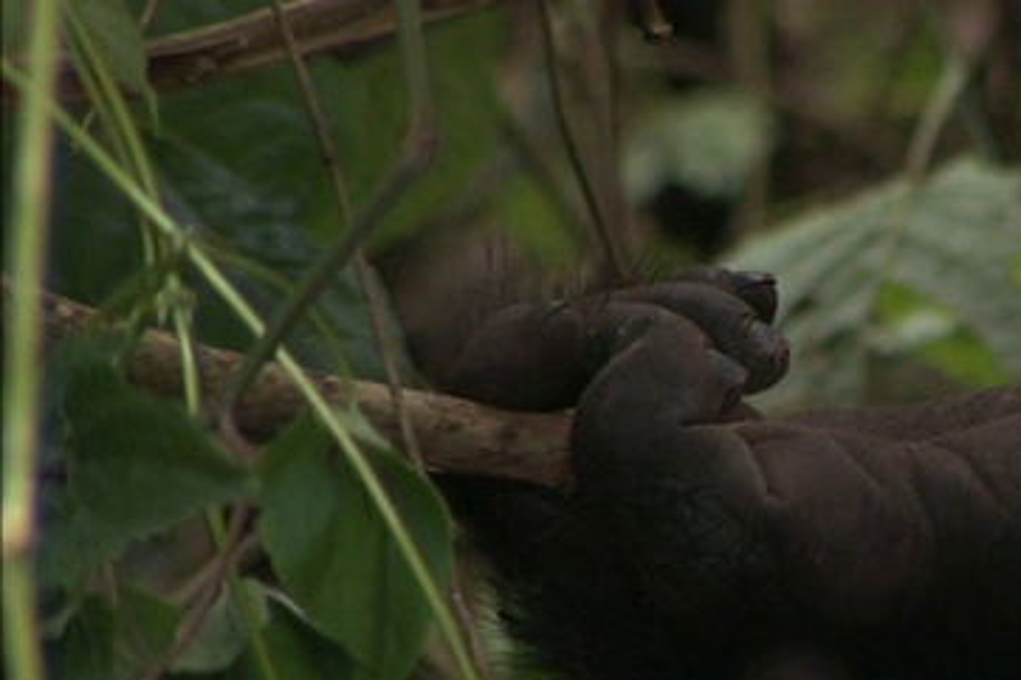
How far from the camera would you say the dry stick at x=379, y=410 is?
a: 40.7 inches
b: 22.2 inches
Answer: a: 40.7 inches
